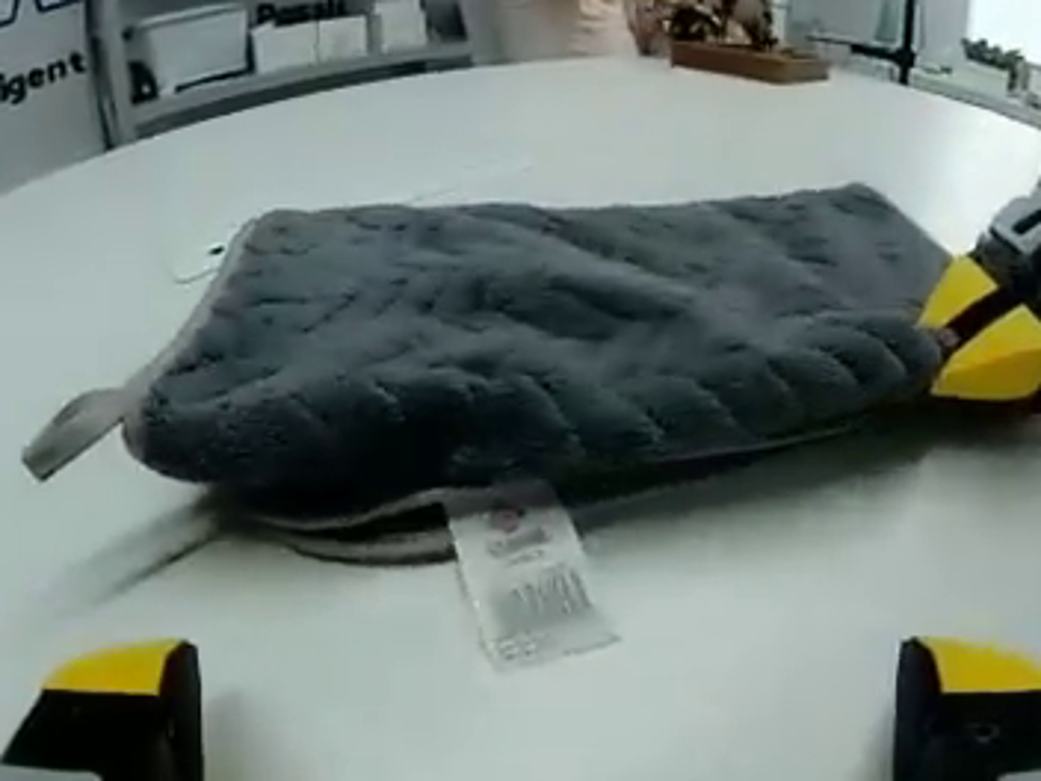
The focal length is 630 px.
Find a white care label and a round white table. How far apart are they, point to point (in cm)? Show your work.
White care label: pixel (527, 578), depth ~ 15.3 cm
Round white table: pixel (770, 643), depth ~ 13.4 cm
Offset in the image plane ~ 6.0 cm
Depth offset = 15.3 - 13.4 = 1.9 cm
Distance = sqrt(offset in the image plane**2 + depth offset**2) = sqrt(6.0**2 + 1.9**2) = 6.3 cm
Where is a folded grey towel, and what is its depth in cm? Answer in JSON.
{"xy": [548, 332], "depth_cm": 19.4}
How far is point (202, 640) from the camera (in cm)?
13.1
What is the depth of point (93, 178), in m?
0.564
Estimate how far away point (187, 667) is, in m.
0.096
